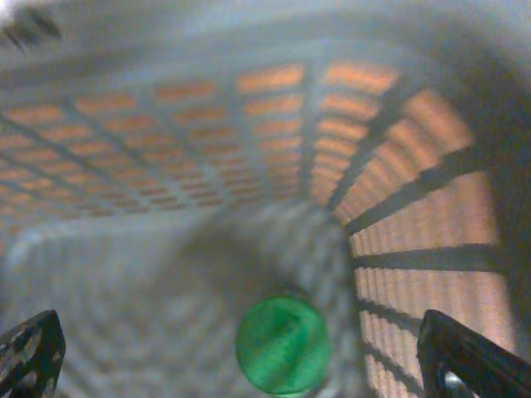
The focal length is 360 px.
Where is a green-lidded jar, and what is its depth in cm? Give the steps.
Location: (283, 348)
Edges: (236, 345), (329, 345)
Size in the image = 329 − 236 = 93 px
Physical size ≈ 6.7 cm
Distance = focal length × physical size / size in the image = 360 × 6.7 / 93 = 25.9 cm
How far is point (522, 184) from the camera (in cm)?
10.8
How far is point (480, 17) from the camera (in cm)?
10.2
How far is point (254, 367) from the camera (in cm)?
25.0
